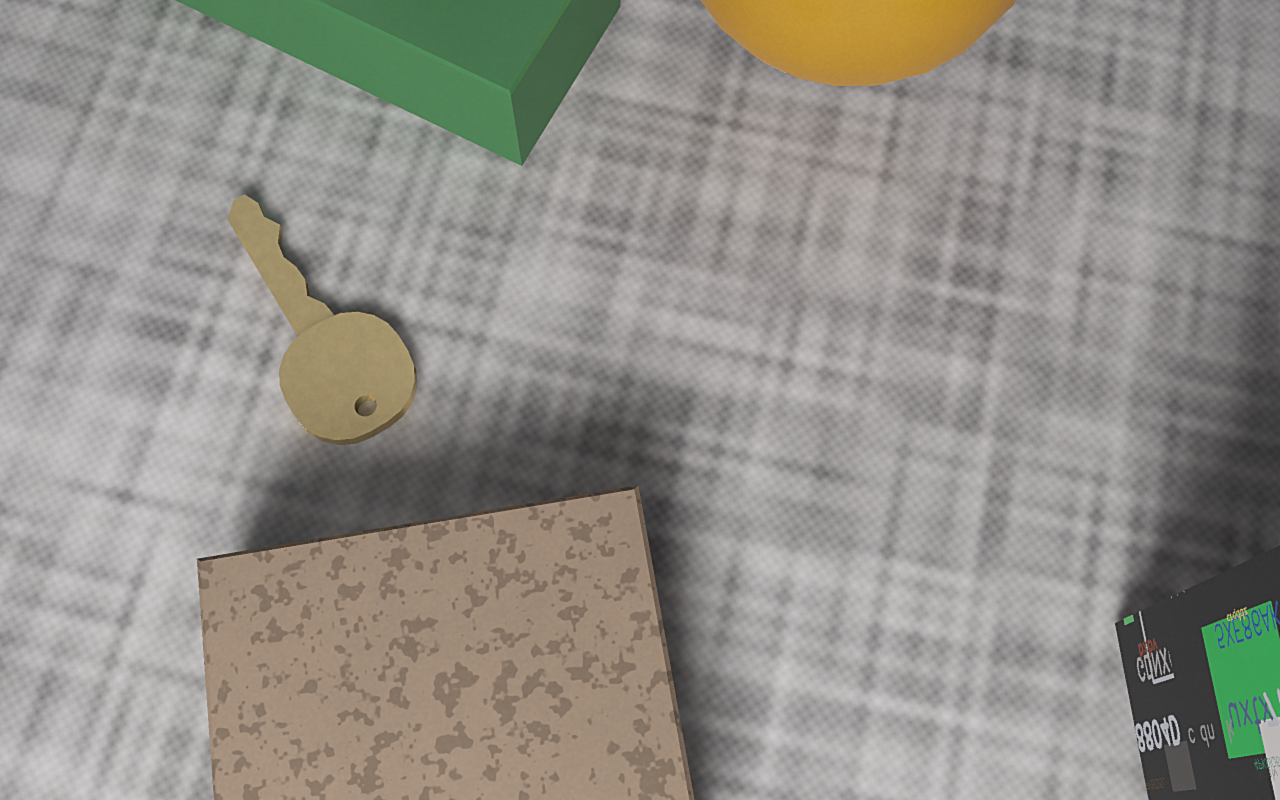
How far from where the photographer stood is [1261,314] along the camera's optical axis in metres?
0.253

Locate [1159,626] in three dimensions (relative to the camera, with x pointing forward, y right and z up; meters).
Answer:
(0.215, 0.082, -0.036)

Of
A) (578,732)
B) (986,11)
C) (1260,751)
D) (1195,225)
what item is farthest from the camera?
(1195,225)

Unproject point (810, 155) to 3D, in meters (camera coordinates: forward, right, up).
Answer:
(0.263, 0.033, 0.047)

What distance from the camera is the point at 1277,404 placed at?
24.7cm

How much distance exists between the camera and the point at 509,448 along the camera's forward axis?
24.4 cm

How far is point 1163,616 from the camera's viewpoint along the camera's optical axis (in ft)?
0.698

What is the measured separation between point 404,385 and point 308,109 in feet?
0.205

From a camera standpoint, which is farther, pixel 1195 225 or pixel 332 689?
pixel 1195 225

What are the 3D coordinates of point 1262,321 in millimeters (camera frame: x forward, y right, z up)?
(252, 116, 15)

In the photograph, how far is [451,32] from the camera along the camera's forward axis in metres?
0.240

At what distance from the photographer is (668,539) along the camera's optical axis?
239 mm

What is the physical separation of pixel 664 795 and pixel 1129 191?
14.6 centimetres

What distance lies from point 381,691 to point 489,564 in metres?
0.025

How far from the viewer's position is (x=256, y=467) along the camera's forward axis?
0.242m

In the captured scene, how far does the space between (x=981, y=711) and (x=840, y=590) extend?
3.1 centimetres

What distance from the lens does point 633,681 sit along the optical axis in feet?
0.688

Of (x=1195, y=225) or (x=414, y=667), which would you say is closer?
(x=414, y=667)

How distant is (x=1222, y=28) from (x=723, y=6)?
0.108m

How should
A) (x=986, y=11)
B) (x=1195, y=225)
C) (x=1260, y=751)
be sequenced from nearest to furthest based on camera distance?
(x=1260, y=751), (x=986, y=11), (x=1195, y=225)

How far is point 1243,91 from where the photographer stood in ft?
0.879

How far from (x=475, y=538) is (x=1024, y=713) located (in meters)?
0.097
